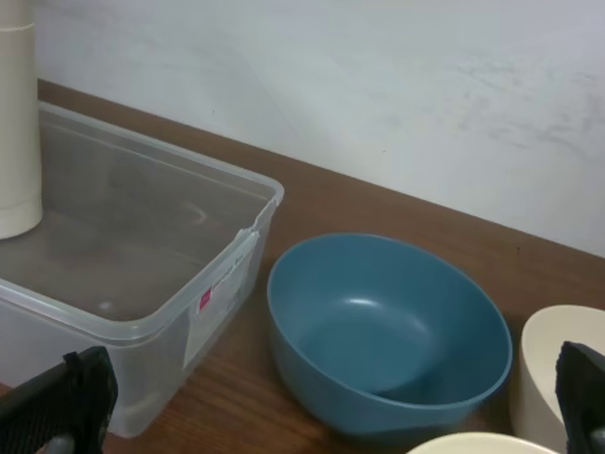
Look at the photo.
Prompt: Which direction, left or right, would a camera pan that heads toward the container near (128, 277)?
Response: left

Prompt: Which side edge, left or right, could the container near (128, 277) reach only after the longer sideways trip?
Response: right

